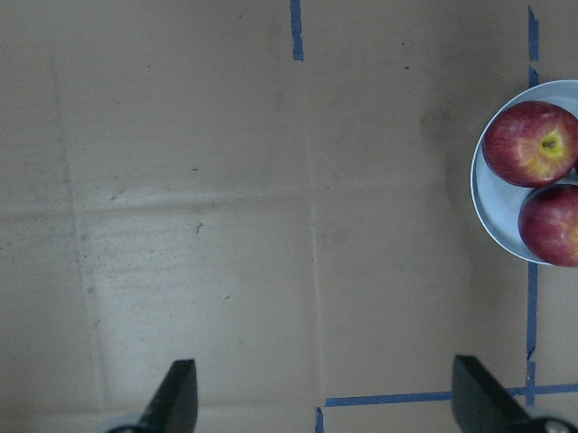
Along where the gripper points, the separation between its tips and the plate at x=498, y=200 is 0.275 m.
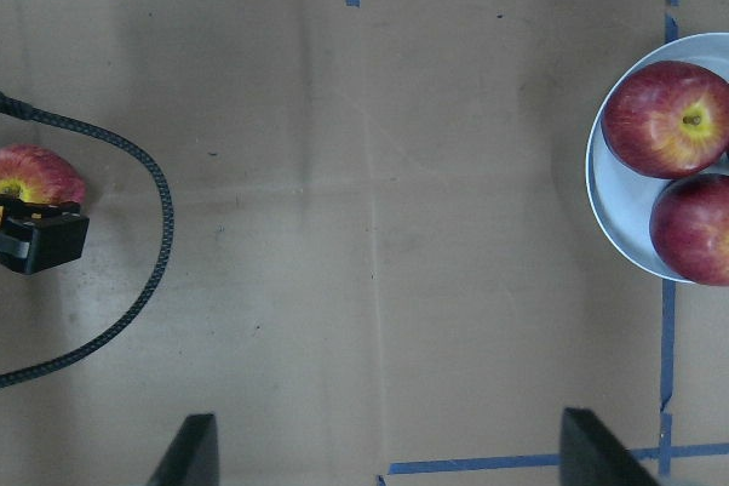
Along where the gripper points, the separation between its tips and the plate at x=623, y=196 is 0.272 m.
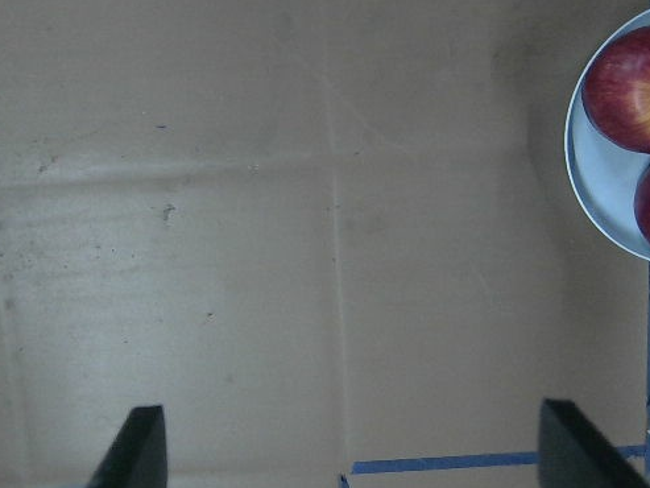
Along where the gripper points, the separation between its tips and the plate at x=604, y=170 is 0.274 m.
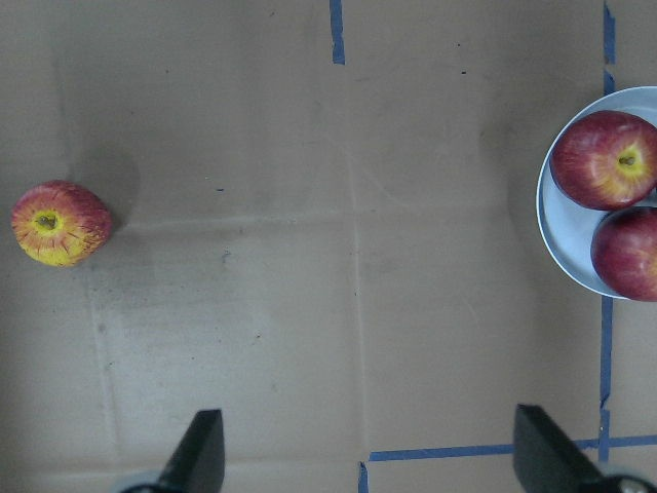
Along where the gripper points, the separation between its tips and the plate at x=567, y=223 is 0.271 m.
